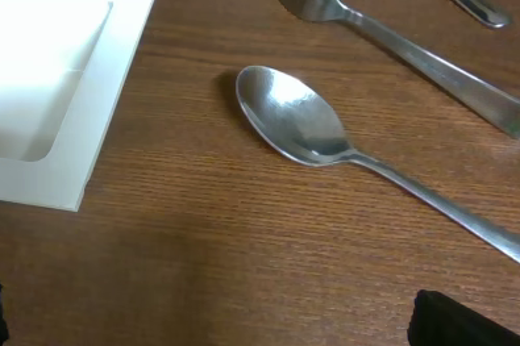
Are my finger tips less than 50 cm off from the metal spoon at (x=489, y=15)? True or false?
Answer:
True.
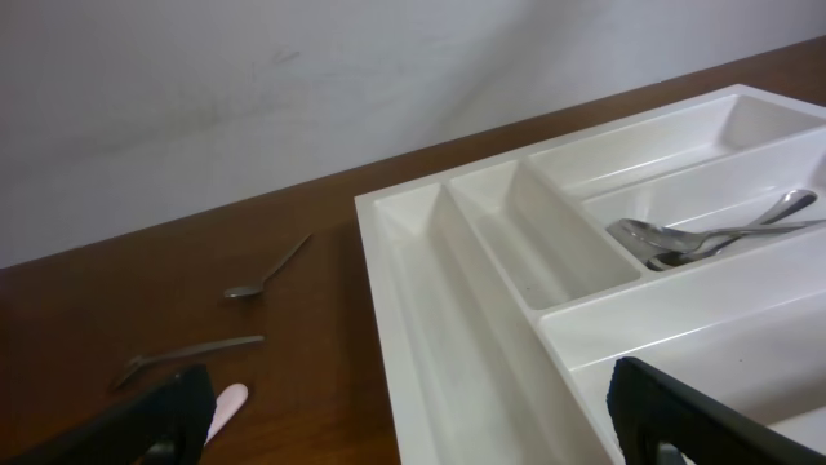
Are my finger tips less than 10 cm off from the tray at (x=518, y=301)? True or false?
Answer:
False.
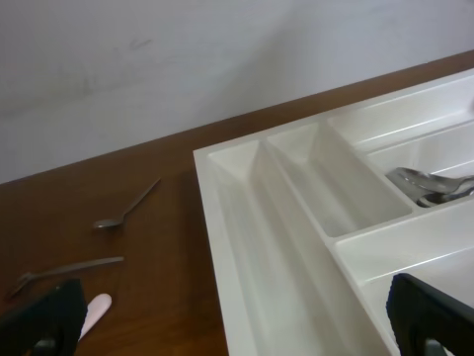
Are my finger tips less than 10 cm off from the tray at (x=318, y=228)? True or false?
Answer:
False.
